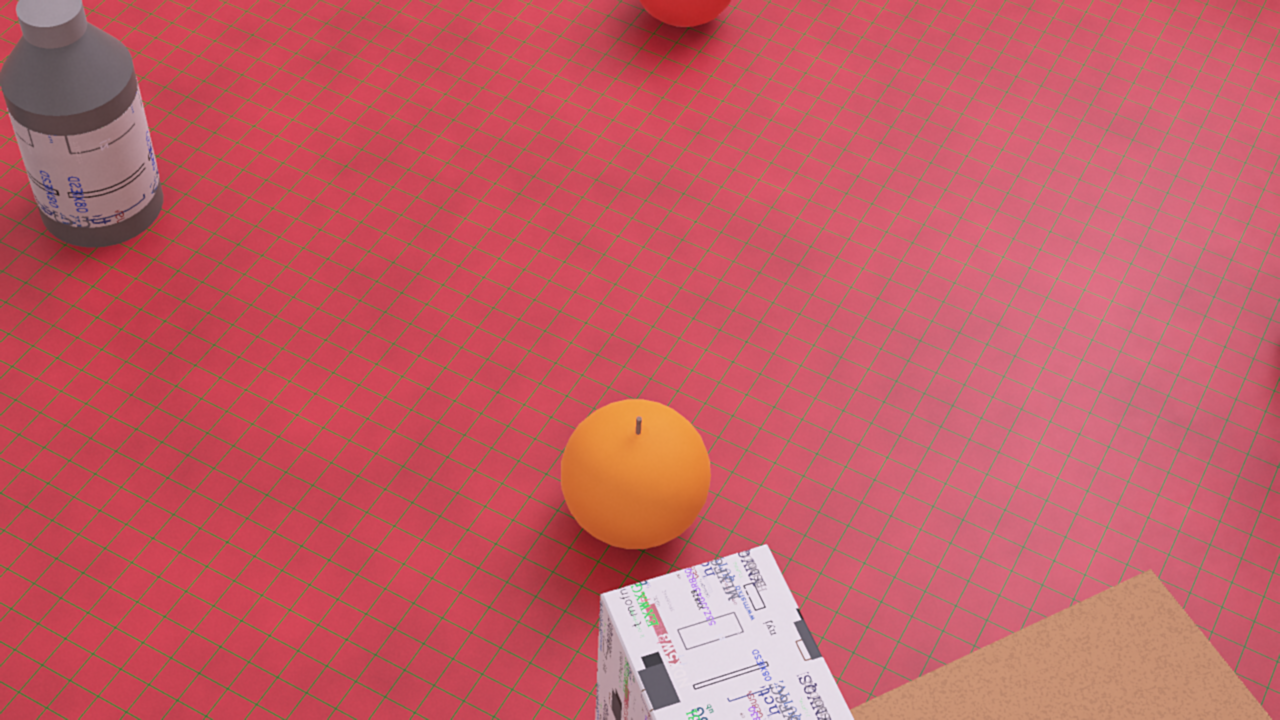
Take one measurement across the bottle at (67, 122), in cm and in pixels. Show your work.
Physical size ≈ 6.2 cm
Opposite edges: (15, 135), (142, 104)
Size in pixels = √((142 − 15)² + (135 − 104)²) = 131 px
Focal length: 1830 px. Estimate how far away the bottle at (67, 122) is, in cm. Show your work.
Distance = focal length × physical size ÷ size in pixels = 1830 × 6.2 ÷ 131 = 86.6 cm
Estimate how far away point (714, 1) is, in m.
1.037
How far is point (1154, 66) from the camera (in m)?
1.063
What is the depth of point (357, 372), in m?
0.897
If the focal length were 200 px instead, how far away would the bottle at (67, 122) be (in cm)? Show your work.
Distance = focal length × physical size ÷ size in pixels = 200 × 6.2 ÷ 131 = 9.5 cm
